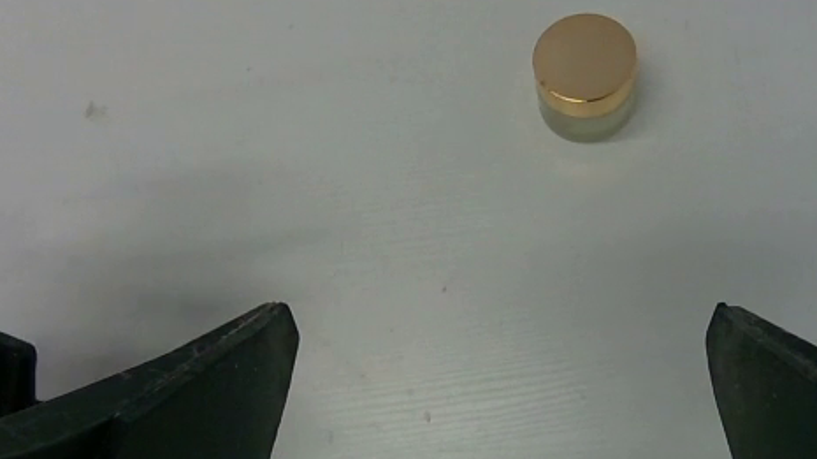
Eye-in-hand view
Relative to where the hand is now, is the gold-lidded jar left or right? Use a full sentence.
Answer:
From the hand's current position, the gold-lidded jar is to the right.
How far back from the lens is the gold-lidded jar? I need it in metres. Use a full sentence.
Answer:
The camera sees the gold-lidded jar at a depth of 0.360 m.
